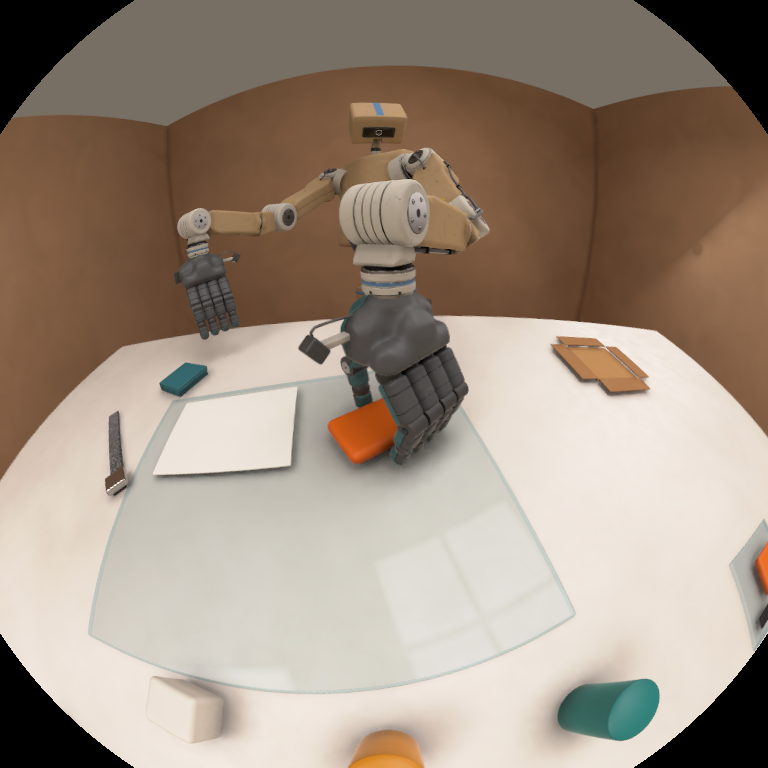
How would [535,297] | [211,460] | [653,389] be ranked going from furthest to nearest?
1. [535,297]
2. [653,389]
3. [211,460]

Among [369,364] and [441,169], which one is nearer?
[369,364]

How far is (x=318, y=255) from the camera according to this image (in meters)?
2.092

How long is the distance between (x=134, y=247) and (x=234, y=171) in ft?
3.419

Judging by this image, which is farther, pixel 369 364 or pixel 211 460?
pixel 211 460

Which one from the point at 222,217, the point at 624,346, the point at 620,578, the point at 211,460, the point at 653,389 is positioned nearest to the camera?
the point at 620,578

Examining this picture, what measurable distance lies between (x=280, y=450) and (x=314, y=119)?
95.47 inches

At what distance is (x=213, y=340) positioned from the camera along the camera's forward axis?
748 mm

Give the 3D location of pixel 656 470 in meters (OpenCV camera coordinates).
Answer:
(0.453, 0.144, 0.281)

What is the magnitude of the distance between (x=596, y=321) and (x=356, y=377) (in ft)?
8.788

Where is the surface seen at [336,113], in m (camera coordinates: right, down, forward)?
(-0.367, -2.092, 1.379)

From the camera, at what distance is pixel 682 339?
1043 mm

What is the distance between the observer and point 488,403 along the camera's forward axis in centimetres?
45.6

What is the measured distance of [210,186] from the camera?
1.639 metres

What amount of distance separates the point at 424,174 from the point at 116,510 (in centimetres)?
98.1

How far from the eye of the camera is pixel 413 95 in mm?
1281

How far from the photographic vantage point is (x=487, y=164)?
1606 millimetres

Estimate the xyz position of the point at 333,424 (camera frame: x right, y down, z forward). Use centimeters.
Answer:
(-7.2, 5.8, 38.9)

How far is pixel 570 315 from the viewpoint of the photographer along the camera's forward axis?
233.2 centimetres

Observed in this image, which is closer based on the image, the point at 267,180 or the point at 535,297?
the point at 267,180

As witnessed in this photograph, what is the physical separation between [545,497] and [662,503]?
221mm

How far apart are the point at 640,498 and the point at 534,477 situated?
0.188 m

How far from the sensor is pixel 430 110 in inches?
53.54
